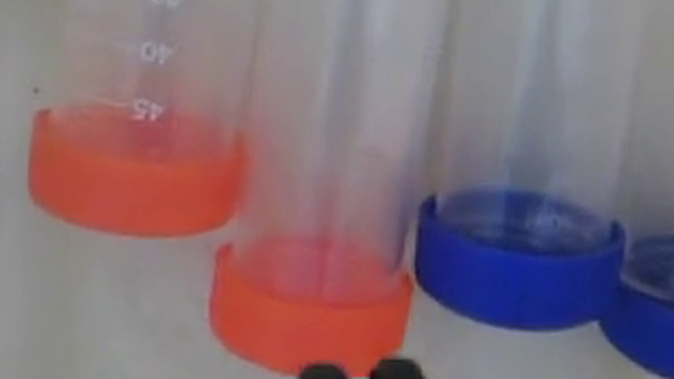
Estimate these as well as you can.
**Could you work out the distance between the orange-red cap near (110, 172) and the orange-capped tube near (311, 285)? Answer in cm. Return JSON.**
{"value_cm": 3.6}

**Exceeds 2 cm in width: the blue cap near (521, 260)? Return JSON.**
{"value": true}

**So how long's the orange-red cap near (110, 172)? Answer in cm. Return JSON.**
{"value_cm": 3.2}

